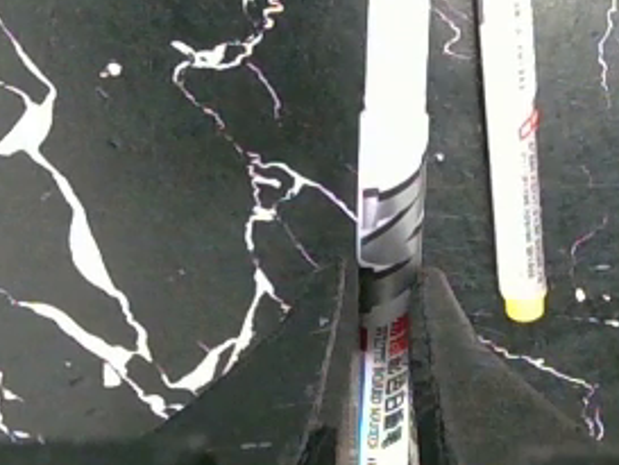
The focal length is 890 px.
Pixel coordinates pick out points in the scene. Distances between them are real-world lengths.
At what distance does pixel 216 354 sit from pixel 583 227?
93 mm

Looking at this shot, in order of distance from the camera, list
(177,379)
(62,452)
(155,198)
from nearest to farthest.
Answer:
(62,452), (155,198), (177,379)

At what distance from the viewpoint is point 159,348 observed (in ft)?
0.732

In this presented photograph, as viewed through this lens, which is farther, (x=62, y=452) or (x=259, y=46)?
(x=259, y=46)

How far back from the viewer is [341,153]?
0.191 m

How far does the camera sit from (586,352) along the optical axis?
0.725 feet

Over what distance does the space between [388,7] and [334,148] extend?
0.072 meters

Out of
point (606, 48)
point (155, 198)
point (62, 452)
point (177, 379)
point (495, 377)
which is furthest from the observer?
point (177, 379)

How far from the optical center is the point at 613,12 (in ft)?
0.561

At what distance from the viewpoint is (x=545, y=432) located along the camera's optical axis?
79 mm

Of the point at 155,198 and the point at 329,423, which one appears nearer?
the point at 329,423

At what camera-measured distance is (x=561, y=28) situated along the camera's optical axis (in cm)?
17.3

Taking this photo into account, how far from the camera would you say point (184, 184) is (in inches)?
7.75

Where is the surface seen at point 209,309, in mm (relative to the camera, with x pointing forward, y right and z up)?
(216, -23, -18)

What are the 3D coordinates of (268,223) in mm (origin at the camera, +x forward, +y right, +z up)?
(202, -9, 2)

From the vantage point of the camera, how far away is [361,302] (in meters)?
0.146

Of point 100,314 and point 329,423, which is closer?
point 329,423

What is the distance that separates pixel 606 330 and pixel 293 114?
0.096 metres

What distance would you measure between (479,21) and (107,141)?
8.1 cm

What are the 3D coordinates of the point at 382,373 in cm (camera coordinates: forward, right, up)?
(15.3, 1.3, -2.4)

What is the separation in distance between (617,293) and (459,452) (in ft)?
0.496

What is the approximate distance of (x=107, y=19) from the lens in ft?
0.577

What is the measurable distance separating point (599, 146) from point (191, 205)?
90 millimetres
